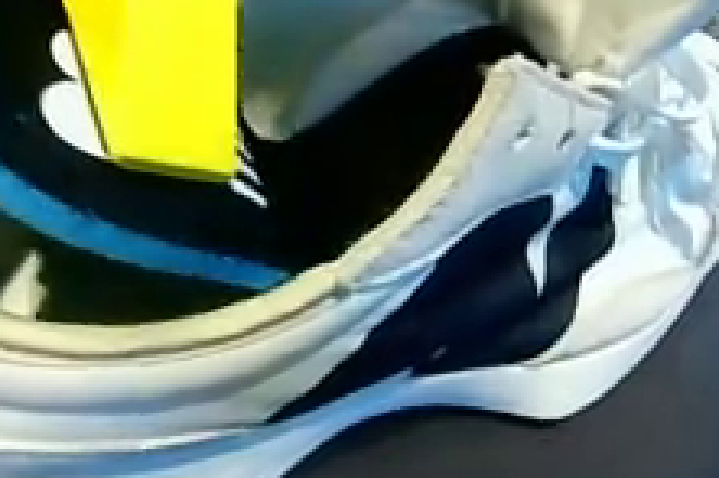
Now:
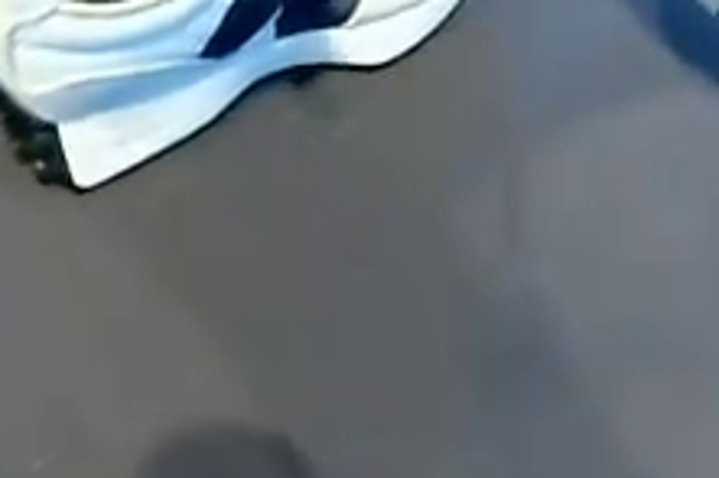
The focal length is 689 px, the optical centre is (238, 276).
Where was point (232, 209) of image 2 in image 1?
out of view
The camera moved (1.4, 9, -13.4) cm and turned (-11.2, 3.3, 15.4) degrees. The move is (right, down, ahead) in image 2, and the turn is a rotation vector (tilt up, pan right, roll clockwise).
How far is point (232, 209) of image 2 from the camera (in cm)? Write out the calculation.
Match in image 1: out of view, so can't triangulate
Estimated depth: about 29.9 cm
